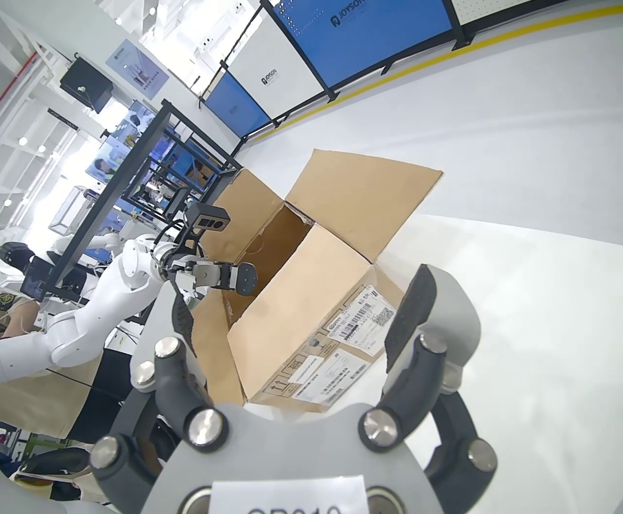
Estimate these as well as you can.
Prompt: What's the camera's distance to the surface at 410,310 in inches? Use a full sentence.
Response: In camera coordinates, the surface at 410,310 has a depth of 3.5 inches.

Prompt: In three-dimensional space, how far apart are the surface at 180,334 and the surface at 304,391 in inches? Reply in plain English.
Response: Straight-line distance, the surface at 180,334 to the surface at 304,391: 11.2 inches.

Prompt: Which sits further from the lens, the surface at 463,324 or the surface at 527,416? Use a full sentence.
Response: Between the surface at 527,416 and the surface at 463,324, the one lying at greater depth is the surface at 527,416.

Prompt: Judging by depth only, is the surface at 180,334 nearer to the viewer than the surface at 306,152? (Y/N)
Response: Y

